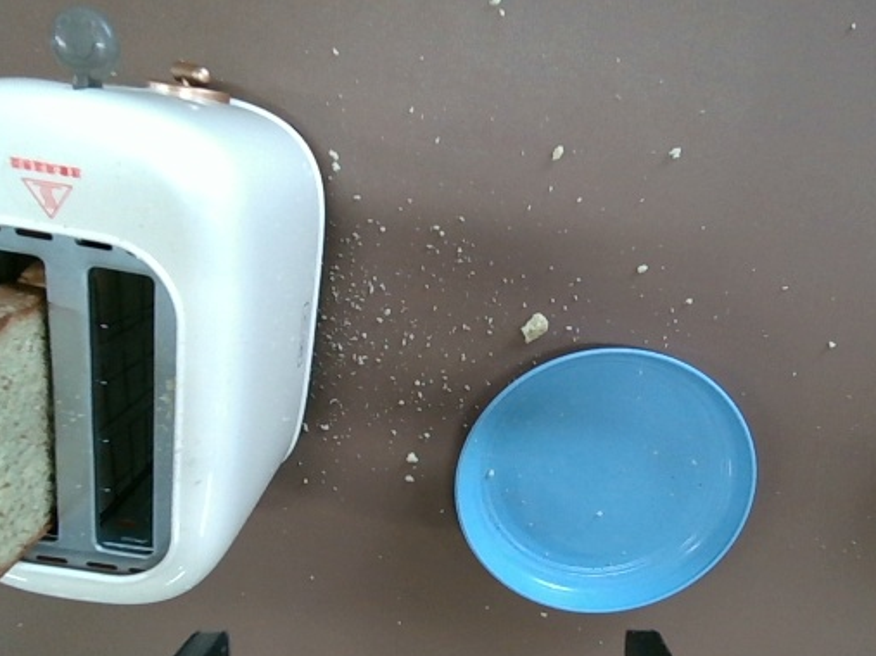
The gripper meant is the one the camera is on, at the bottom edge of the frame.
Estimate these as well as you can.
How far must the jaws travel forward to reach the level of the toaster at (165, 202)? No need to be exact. 86 mm
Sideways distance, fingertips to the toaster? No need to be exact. 100 mm left
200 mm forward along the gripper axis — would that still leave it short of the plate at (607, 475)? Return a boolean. True
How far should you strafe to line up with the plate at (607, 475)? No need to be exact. 102 mm right
